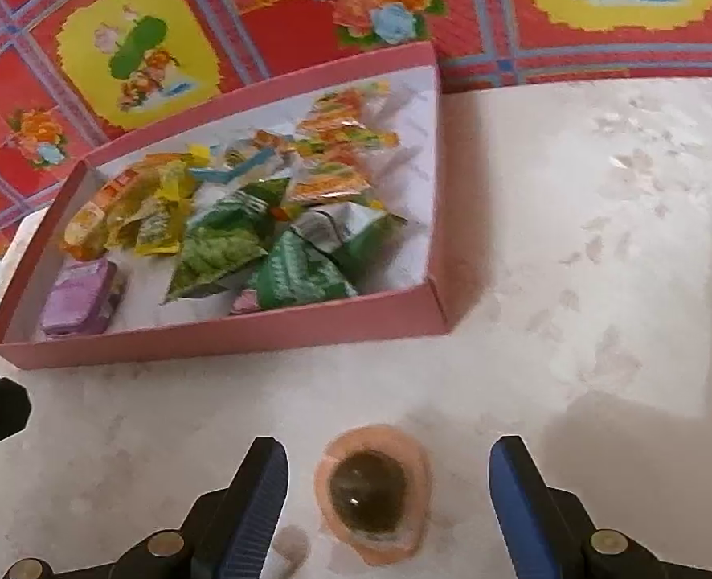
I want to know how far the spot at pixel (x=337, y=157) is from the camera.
22.6 cm from the camera.
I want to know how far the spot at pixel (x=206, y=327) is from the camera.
18.7 cm from the camera.
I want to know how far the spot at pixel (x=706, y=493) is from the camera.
11.2 cm from the camera.
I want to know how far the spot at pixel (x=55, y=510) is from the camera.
19.5 cm from the camera.
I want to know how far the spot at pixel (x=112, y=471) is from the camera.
19.7 cm from the camera.
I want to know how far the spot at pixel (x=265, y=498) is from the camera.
10.3 cm from the camera.
